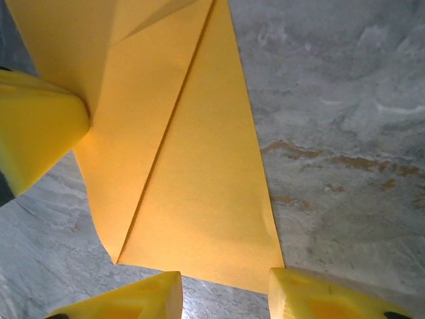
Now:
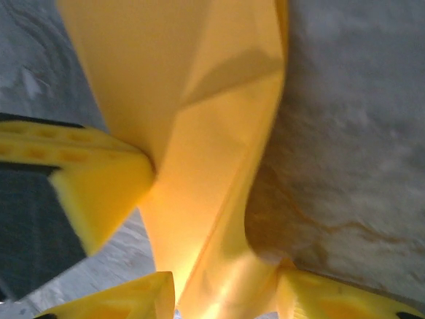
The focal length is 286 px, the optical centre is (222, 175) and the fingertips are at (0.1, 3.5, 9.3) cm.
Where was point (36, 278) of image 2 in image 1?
out of view
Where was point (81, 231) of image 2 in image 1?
[5, 168]
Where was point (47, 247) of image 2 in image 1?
out of view
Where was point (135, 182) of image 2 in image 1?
[69, 123]
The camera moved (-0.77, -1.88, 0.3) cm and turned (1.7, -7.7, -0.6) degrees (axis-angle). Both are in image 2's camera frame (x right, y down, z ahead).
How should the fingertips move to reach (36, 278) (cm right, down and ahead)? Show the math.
Match in image 1: out of view, so can't triangulate
Estimated depth ≈ 10.1 cm
Right of the camera = (x - centre x) * depth / focal length = (36 - 222) * 10.1 / 286 = -6.6 cm
Down from the camera = (y - centre y) * depth / focal length = (278 - 175) * 10.1 / 286 = 3.6 cm
Offset = (right, down, depth) - fingertips = (-6.6, 3.6, 10.1) - (0.1, 3.5, 9.3) = (-6.7, 0.1, 0.8) cm
Would the fingertips close on that exact spot? no
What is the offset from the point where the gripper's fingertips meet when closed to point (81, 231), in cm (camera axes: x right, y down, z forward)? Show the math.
Match in image 1: (5, 168)
Lens distortion: small
With the camera's turn undone = (5, 168) rotated by (-1.7, 7.7, 0.6) degrees = (60, 175)
Shift in y = 175 - 231 = -56 px
Pixels from centre = 175 - 175 = 0 px
Depth = (focal length * move down - pixels from centre * move ahead) / shift = (286 * (-1.88) - 0 * 0.3) / (-56) = (-537.68 - 0) / (-56) = -537.68 / (-56) = 9.6 cm
Right of the camera = (x - centre x) * depth / focal length = (81 - 222) * 9.6 / 286 = -4.7 cm
Down from the camera = (y - centre y) * depth / focal length = (231 - 175) * 9.6 / 286 = 1.9 cm
Offset = (right, down, depth) - fingertips = (-4.7, 1.9, 9.6) - (0.1, 3.5, 9.3) = (-4.8, -1.6, 0.3) cm
Would the fingertips close on that exact spot? maybe
